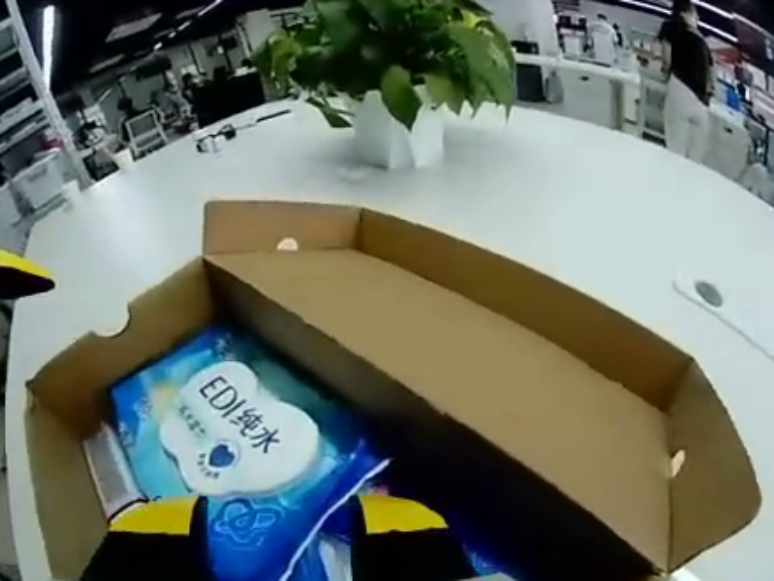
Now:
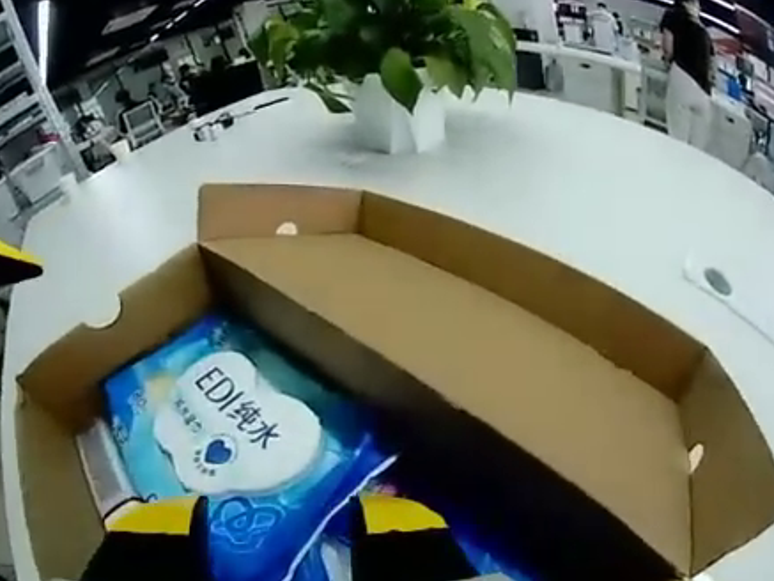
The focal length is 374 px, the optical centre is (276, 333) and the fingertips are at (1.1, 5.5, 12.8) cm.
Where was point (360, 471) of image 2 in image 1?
[355, 474]
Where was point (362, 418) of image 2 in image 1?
[357, 425]
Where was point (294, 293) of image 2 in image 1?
[294, 306]
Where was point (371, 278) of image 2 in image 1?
[367, 294]
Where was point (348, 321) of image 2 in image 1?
[343, 333]
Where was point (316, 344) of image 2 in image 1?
[314, 355]
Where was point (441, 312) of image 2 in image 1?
[434, 326]
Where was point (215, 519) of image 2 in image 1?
[218, 519]
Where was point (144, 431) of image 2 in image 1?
[150, 435]
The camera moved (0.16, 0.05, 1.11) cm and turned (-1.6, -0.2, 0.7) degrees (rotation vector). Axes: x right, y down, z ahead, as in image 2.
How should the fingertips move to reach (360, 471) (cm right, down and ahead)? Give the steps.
Match in image 1: (355, 474)
Lens distortion: too large to triangulate
Depth ≈ 13.9 cm
Right of the camera ≈ 3.3 cm
Down from the camera ≈ 5.5 cm
From the fingertips = (right, down, depth) - fingertips = (3.3, 5.5, 13.9) - (1.1, 5.5, 12.8) = (2.2, 0.0, 1.1) cm
Would closing now pinch that exact spot? maybe
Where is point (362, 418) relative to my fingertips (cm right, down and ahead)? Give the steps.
Match in image 1: (357, 425)
Lens distortion: small
With the camera's turn undone = (357, 425) rotated by (1.6, 0.2, -0.7) degrees = (359, 413)
Disparity in y = 413 - 418 = -5 px, too small to triangulate
Depth ≈ 15.8 cm
Right of the camera ≈ 3.8 cm
Down from the camera ≈ 3.7 cm
From the fingertips = (right, down, depth) - fingertips = (3.8, 3.7, 15.8) - (1.1, 5.5, 12.8) = (2.7, -1.8, 3.0) cm
Would closing now pinch that exact spot? no
